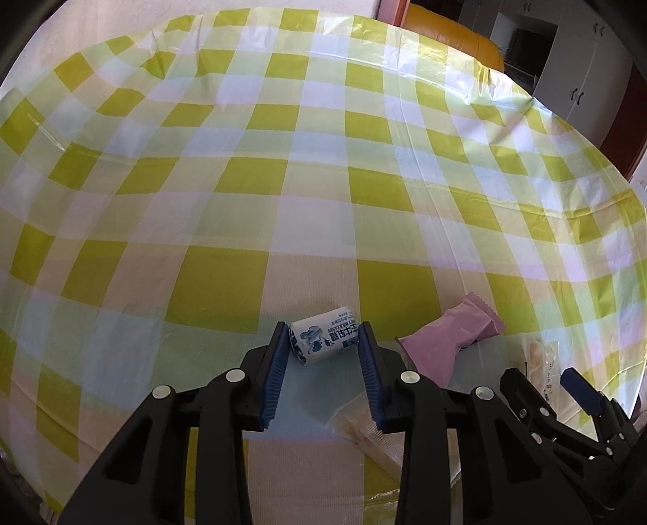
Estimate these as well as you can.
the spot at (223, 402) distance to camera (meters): 0.063
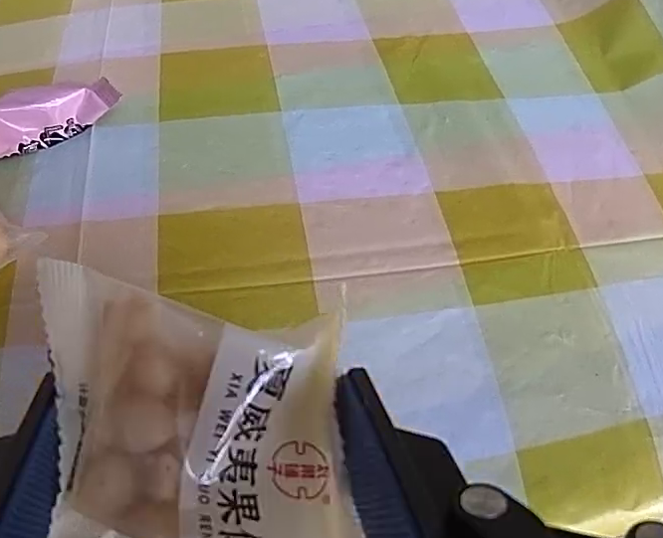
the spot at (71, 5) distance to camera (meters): 0.325
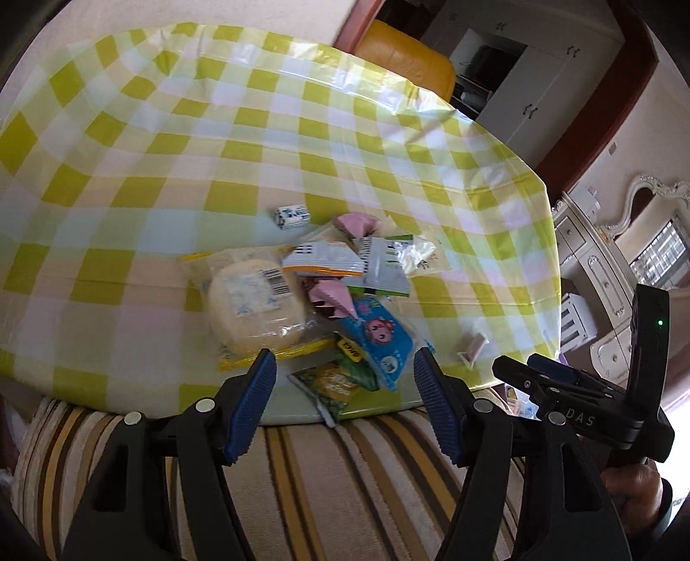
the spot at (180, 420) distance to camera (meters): 0.063
